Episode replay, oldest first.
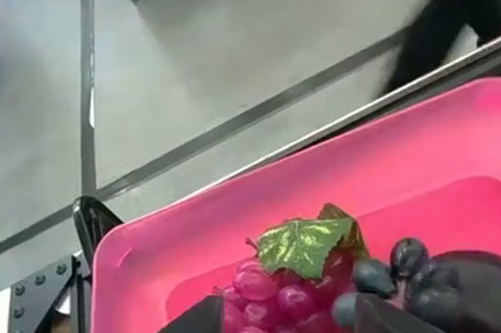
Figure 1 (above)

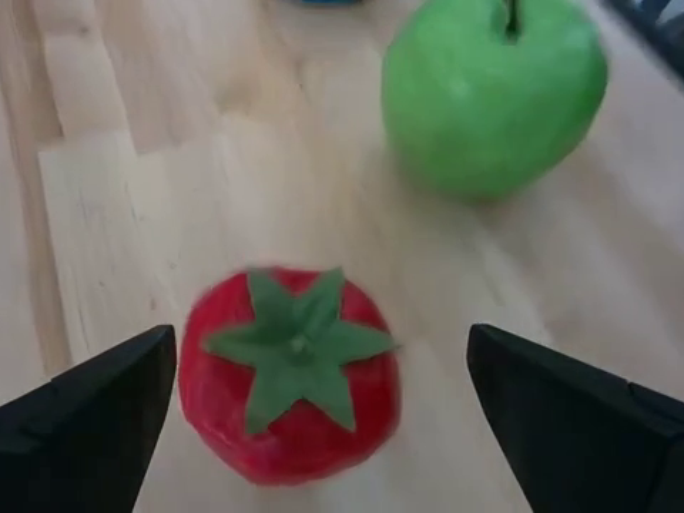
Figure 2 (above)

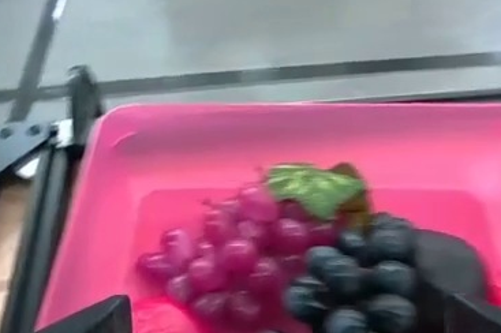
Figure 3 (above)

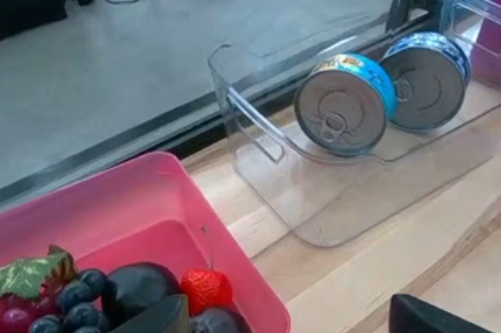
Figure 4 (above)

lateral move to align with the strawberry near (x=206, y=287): left: 4 centimetres
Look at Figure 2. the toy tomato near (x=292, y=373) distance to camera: 11 centimetres
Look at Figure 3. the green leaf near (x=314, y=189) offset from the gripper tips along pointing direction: 14 centimetres
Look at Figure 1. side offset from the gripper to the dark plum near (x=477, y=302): right: 9 centimetres
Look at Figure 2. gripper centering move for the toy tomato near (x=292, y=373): left: 1 centimetre / down: 1 centimetre
